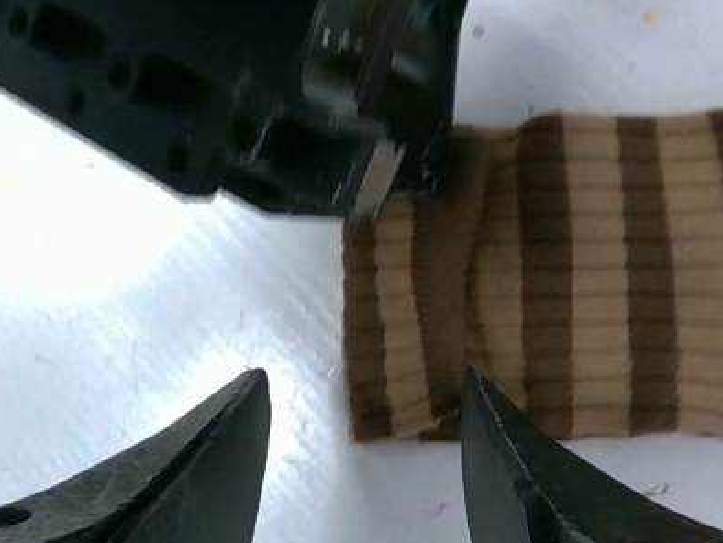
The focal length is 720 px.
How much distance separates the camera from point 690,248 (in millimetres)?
165

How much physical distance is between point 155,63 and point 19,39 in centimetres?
2.4

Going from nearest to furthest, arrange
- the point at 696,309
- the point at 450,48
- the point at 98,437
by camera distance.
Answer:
the point at 450,48
the point at 696,309
the point at 98,437

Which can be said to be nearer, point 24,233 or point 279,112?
point 279,112

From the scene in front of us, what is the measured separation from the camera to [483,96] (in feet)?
0.613

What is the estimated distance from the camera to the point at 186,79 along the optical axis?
0.085m

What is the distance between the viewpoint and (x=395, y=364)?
168mm

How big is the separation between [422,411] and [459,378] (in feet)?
0.038

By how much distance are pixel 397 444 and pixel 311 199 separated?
0.111 meters

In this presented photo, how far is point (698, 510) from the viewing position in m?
0.164

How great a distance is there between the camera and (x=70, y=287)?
0.199 m

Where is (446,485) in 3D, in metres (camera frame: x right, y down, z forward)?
(0.021, 0.053, 0.175)

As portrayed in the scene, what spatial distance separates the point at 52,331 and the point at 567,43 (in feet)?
0.513

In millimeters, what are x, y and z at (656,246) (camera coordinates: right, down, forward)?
(69, -6, 167)

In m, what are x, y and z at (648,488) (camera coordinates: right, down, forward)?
(0.069, 0.052, 0.167)

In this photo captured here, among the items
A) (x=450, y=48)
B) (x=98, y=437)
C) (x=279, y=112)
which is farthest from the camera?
(x=98, y=437)

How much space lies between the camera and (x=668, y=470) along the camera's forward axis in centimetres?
16.7

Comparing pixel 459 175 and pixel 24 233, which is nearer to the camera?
pixel 459 175

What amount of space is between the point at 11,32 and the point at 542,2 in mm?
136

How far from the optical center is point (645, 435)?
0.168 meters

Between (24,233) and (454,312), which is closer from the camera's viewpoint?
(454,312)

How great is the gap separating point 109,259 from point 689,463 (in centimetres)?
15.7

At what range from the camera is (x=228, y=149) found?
80 millimetres
